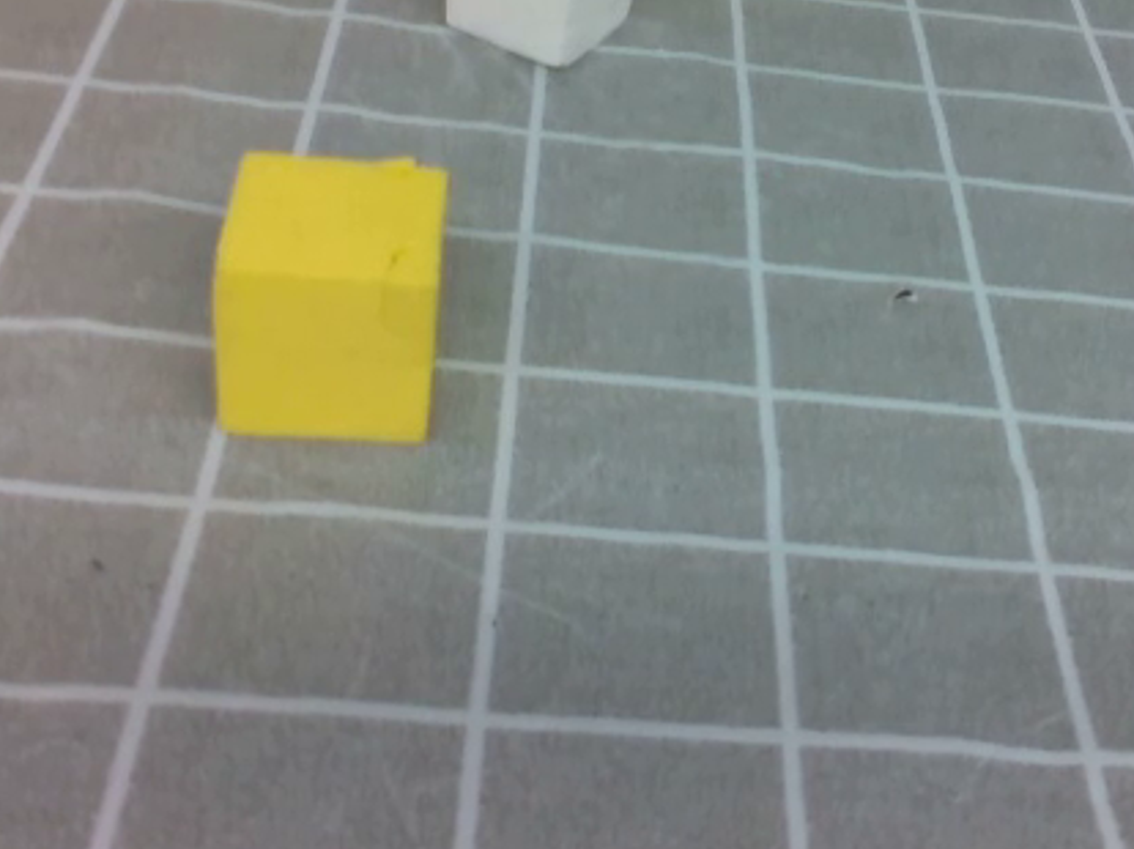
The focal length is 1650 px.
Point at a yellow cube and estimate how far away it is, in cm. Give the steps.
Pixel: (332, 242)
Opposite edges: (319, 435), (336, 159)
Apparent span = √((336 - 319)² + (435 - 159)²) = 277 px
True span ≈ 4.8 cm
Distance from the camera = focal length × true span / apparent span = 1650 × 4.8 / 277 = 28.6 cm
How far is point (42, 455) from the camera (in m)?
0.279
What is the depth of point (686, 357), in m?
0.324
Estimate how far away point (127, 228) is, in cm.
32.6
